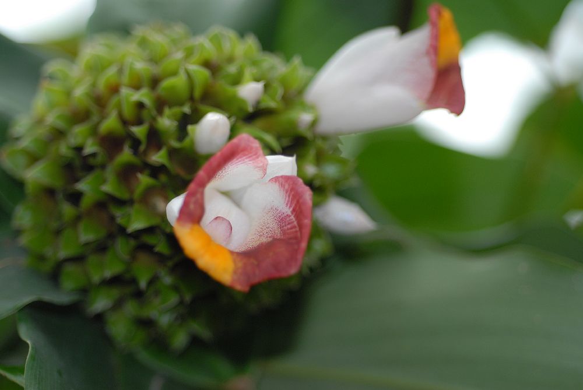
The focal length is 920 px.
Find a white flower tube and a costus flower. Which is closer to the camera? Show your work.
White flower tube: pixel (343, 217), depth ~ 27.1 cm
Costus flower: pixel (245, 215), depth ~ 20.9 cm
Depths: 20.9 < 27.1
Answer: costus flower
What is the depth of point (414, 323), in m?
0.276
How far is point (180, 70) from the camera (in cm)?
25.0
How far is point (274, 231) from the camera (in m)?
0.205
